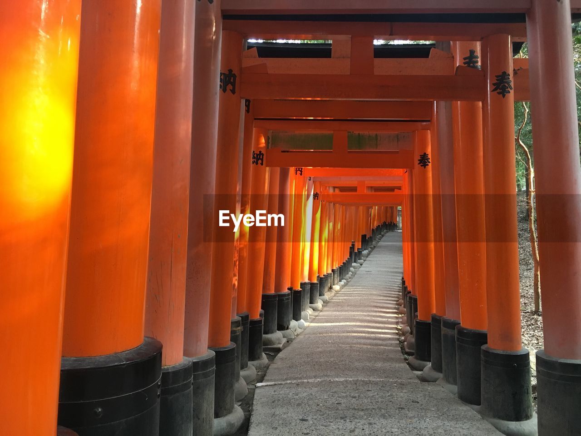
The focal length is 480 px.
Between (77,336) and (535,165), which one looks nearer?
(77,336)

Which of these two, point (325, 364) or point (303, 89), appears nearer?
point (303, 89)

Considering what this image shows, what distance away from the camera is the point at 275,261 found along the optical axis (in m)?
9.32

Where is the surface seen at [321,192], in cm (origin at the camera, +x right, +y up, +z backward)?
(96, 80, -1502)

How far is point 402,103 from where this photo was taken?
6445 millimetres

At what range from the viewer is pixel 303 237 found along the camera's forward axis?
12.1m

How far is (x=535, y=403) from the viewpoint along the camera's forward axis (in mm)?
6035

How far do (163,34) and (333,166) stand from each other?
4.76 meters

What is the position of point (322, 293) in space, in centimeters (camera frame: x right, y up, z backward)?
(101, -242, -1535)

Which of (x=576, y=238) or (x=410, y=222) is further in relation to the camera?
(x=410, y=222)

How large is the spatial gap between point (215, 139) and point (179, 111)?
103 centimetres

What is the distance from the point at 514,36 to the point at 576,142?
1281mm

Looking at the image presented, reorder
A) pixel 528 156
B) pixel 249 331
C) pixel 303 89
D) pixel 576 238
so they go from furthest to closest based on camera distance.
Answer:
pixel 528 156 → pixel 249 331 → pixel 303 89 → pixel 576 238

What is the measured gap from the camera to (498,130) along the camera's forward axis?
4121mm

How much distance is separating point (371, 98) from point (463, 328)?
2.43m

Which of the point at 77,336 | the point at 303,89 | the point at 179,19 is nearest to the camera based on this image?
the point at 77,336

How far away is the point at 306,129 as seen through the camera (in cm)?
801

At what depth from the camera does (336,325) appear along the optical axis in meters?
9.85

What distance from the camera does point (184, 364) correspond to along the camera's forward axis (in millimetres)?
2918

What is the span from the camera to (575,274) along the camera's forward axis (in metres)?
3.52

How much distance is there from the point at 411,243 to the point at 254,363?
18.0ft

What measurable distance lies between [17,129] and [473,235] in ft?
14.7

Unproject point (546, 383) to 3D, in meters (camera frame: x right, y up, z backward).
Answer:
(1.84, -1.19, -3.46)
